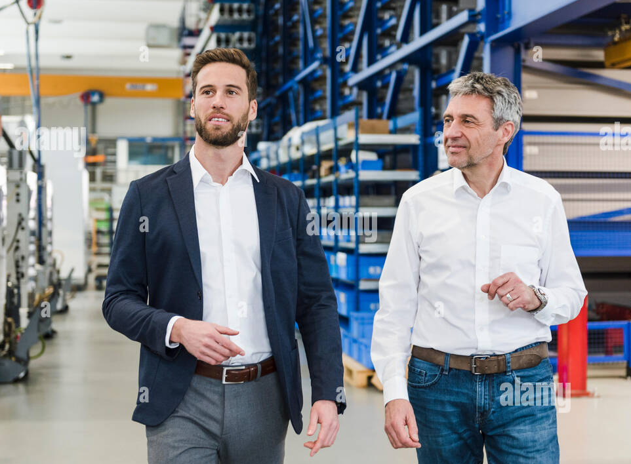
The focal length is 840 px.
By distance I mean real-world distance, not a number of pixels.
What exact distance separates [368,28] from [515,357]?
7.18m

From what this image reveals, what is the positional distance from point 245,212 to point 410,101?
7.58m

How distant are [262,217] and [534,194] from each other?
2.56 feet

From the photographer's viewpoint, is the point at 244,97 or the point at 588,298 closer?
the point at 244,97

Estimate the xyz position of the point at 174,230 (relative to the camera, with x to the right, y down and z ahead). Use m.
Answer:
(-0.34, 0.00, 2.05)

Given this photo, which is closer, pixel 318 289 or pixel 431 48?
pixel 318 289

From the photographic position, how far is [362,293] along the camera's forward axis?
7.97 meters

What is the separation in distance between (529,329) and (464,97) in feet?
2.15

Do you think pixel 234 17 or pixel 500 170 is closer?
pixel 500 170

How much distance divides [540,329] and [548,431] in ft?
0.89

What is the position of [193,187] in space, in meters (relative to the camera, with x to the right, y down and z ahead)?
(-0.30, -0.11, 2.11)

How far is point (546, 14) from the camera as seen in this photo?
5200mm

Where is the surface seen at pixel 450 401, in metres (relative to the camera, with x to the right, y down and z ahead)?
(0.36, 0.45, 2.22)

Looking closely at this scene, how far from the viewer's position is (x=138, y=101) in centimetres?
2808

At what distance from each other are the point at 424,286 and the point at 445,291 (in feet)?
0.27

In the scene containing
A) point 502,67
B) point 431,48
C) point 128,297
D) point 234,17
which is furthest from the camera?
point 234,17

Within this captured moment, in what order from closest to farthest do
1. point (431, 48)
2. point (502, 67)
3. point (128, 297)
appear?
point (128, 297)
point (502, 67)
point (431, 48)

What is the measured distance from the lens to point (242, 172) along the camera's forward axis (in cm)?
216

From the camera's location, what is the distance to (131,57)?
88.4ft

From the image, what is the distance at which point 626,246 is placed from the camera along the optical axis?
6976 millimetres

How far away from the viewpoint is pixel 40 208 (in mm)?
10537

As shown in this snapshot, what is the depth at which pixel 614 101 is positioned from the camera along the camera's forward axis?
312 inches

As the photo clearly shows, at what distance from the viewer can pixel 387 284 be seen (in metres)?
2.37
